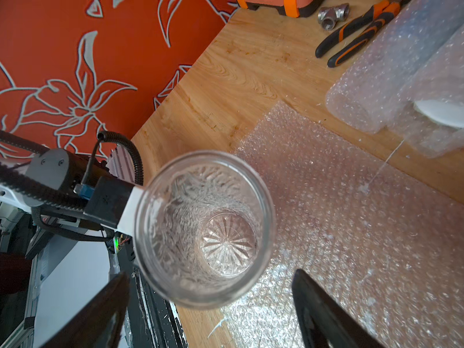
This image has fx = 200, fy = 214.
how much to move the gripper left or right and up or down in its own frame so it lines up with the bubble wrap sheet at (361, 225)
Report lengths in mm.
To line the gripper up with the bubble wrap sheet at (361, 225) in its own frame, it should move 189 mm to the right and 82 mm down.
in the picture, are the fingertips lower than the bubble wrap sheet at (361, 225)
Yes.
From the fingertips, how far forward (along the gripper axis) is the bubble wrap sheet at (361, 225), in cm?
Along the gripper's pointing direction, the bubble wrap sheet at (361, 225) lies ahead of the fingertips by 13.0 cm.
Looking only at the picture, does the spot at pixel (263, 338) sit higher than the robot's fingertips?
No.
